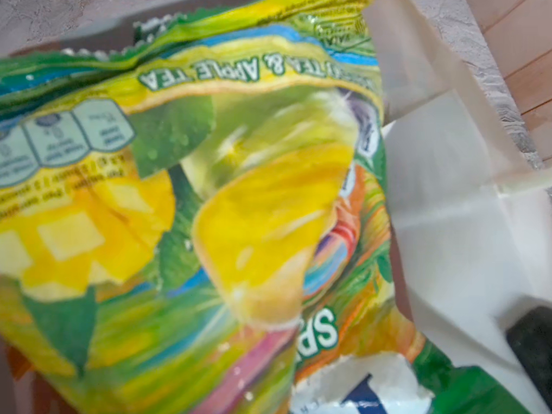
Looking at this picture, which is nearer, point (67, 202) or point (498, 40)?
point (67, 202)

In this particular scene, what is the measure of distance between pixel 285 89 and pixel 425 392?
0.091 meters

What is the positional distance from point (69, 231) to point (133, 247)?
11mm

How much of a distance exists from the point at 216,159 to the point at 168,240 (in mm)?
19

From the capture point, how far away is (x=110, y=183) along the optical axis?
0.209 ft

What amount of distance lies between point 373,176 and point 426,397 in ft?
0.202

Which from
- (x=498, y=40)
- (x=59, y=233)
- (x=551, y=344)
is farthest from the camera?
(x=498, y=40)

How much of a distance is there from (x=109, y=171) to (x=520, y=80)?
64.8 cm

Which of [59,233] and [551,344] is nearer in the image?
[59,233]

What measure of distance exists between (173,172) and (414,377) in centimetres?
9.2

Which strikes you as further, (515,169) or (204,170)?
(515,169)

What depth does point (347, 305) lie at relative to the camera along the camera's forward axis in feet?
0.379

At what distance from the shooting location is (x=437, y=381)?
0.118m

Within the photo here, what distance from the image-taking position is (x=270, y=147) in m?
0.081

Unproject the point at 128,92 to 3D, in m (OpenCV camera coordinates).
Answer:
(-0.031, -0.022, 0.072)

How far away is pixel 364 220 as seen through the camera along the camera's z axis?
109 millimetres

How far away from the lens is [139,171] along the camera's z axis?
0.220 feet

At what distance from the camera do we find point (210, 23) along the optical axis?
3.44 inches

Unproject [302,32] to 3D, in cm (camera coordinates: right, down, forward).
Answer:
(0.7, -4.5, 10.1)

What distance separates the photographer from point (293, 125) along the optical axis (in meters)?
0.085

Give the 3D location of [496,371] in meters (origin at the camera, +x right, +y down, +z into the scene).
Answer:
(0.069, 0.048, 0.126)

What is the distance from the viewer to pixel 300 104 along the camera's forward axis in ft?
0.291

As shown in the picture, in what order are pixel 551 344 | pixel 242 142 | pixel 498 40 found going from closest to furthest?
pixel 242 142 → pixel 551 344 → pixel 498 40
